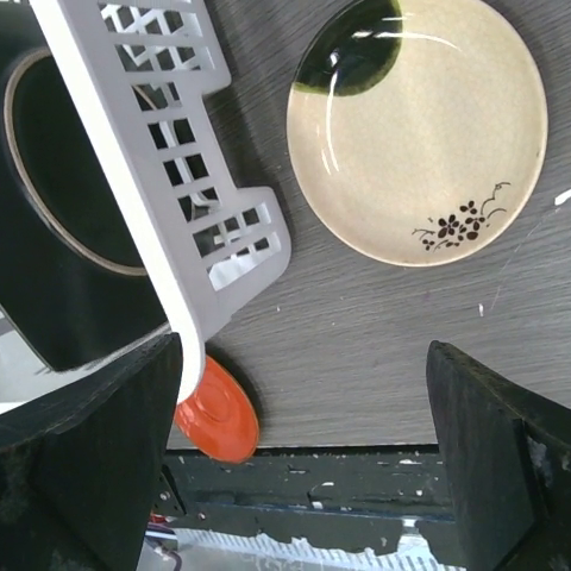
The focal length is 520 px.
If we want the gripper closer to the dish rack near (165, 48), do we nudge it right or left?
Left.
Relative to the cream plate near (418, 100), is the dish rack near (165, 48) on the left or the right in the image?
Left.
